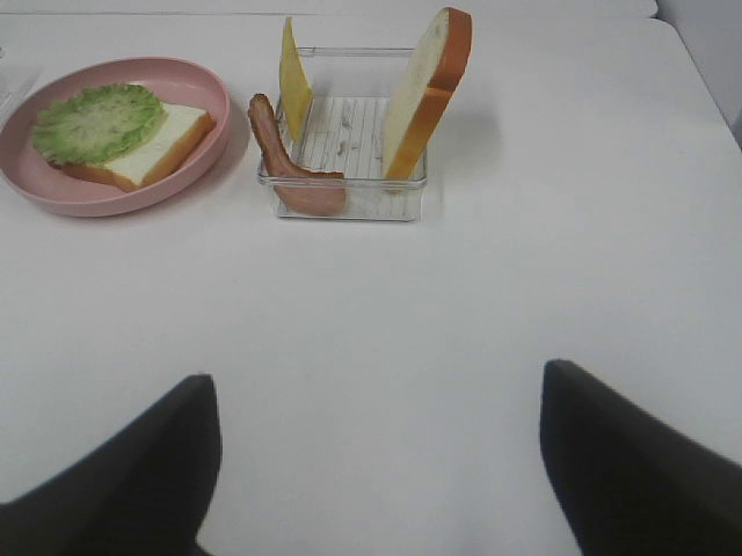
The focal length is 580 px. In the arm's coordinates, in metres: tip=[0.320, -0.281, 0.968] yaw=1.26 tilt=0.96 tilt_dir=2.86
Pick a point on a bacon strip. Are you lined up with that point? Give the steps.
Bacon strip: at (318, 202)
Going straight down, the gripper lands: below the picture
Offset right in the picture ≈ -0.044 m
Offset up in the picture ≈ 0.256 m
Picture right, in the arm's axes = (cos(yaw), sin(yaw)) = (cos(1.26), sin(1.26)) = (0.306, 0.952)
Picture up, in the arm's axes = (-sin(yaw), cos(yaw)) = (-0.952, 0.306)
Move = offset right × picture right + offset up × picture up = -0.044 × (0.306, 0.952) + 0.256 × (-0.952, 0.306) = (-0.257, 0.036) m
Goal = tip + move = (0.320, -0.281) + (-0.257, 0.036) = (0.063, -0.245) m
Length of the move = √((-0.257)² + 0.036²) = 0.260 m
Lined up (within 0.02 m)? 0.260 ≥ 0.02, so no
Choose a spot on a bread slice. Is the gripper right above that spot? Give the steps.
Bread slice: at (151, 162)
Going straight down, the gripper lands: below the picture
Offset right in the picture ≈ -0.187 m
Offset up in the picture ≈ 0.302 m
Picture right, in the arm's axes = (cos(yaw), sin(yaw)) = (cos(1.26), sin(1.26)) = (0.306, 0.952)
Picture up, in the arm's axes = (-sin(yaw), cos(yaw)) = (-0.952, 0.306)
Move = offset right × picture right + offset up × picture up = -0.187 × (0.306, 0.952) + 0.302 × (-0.952, 0.306) = (-0.345, -0.086) m
Goal = tip + move = (0.320, -0.281) + (-0.345, -0.086) = (-0.025, -0.367) m
Length of the move = √((-0.345)² + (-0.086)²) = 0.356 m
Lined up (within 0.02 m)? 0.356 ≥ 0.02, so no
